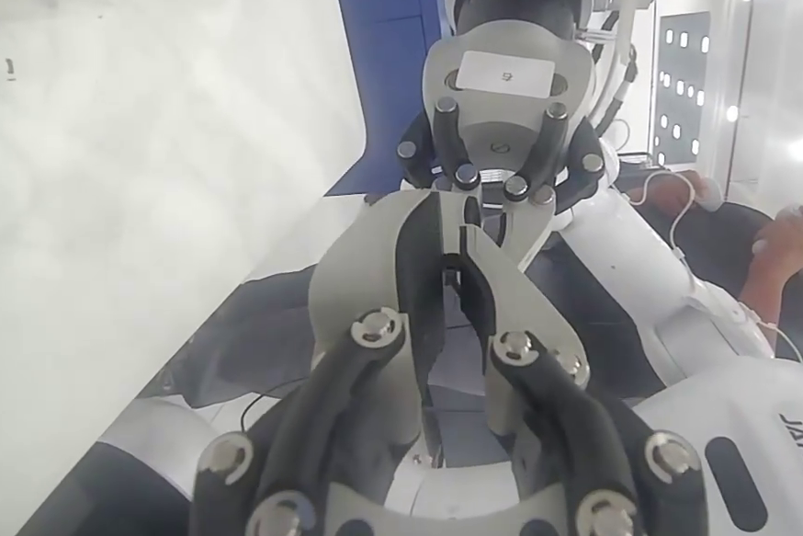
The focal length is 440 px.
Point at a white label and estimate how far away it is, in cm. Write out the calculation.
Pixel: (482, 70)
Edge pixels: (459, 68), (552, 80)
Span in the image = sqrt((552 - 459)^2 + (80 - 68)^2) = 94 px
True span ≈ 3.8 cm
Depth = focal length * true span / span in the image = 440 * 3.8 / 94 = 17.8 cm
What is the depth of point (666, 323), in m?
0.553
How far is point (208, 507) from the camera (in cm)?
6.5
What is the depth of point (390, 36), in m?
0.748
